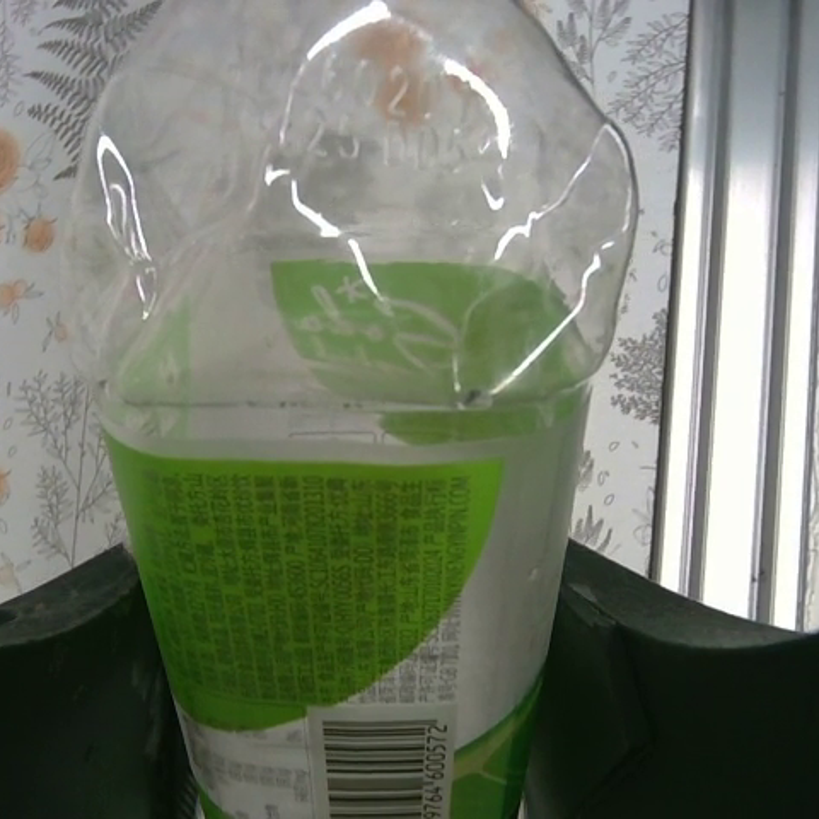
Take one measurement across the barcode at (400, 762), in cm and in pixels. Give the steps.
Actual size ≈ 1.6 cm
Endpoints: (318, 762), (451, 762)
Size in pixels = 451 - 318 = 133 px
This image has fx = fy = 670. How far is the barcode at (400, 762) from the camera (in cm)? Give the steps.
Depth = focal length · actual size / size in pixels = 670 · 1.6 / 133 = 8.1 cm
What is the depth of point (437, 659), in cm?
7.1
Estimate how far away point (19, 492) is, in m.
0.355
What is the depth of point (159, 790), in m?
0.092
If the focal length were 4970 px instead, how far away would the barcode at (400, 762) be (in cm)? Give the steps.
Depth = focal length · actual size / size in pixels = 4970 · 1.6 / 133 = 59.8 cm
